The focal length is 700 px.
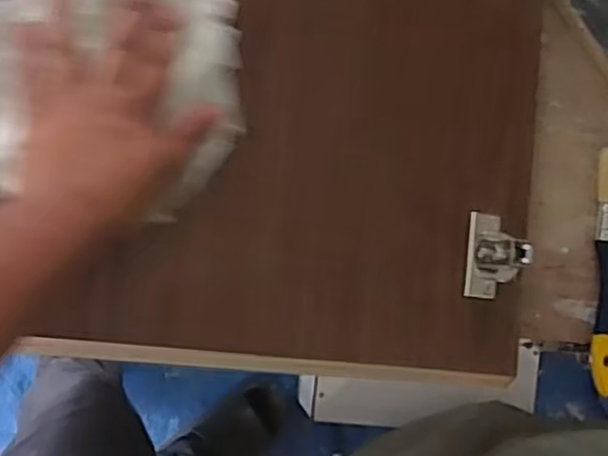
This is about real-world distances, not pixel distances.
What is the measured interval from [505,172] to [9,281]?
0.345 meters

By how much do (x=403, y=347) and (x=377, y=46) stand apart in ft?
0.712

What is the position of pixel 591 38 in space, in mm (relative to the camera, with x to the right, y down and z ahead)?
(224, -147, 541)

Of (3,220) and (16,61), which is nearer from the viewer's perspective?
(3,220)

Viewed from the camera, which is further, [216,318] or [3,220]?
[216,318]

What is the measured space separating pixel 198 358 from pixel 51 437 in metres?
0.216

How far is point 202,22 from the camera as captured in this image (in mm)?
465

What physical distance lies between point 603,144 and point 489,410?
619 millimetres

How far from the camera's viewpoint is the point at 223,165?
48.2 centimetres

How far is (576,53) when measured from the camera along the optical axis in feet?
1.770

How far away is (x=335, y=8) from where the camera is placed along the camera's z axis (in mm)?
502

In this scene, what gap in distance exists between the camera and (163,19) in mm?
468

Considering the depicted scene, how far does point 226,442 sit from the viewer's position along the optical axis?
1.195 meters

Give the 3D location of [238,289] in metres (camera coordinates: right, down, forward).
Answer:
(-0.045, 0.043, 0.487)

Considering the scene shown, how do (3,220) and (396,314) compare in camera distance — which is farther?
(396,314)

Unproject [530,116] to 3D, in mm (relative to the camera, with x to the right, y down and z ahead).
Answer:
(171, -85, 527)

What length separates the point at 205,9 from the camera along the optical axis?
0.470 m

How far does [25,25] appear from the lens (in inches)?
18.19

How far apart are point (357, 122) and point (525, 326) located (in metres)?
0.203

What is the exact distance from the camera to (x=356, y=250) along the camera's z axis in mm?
495

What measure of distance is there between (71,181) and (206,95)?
11.6 cm
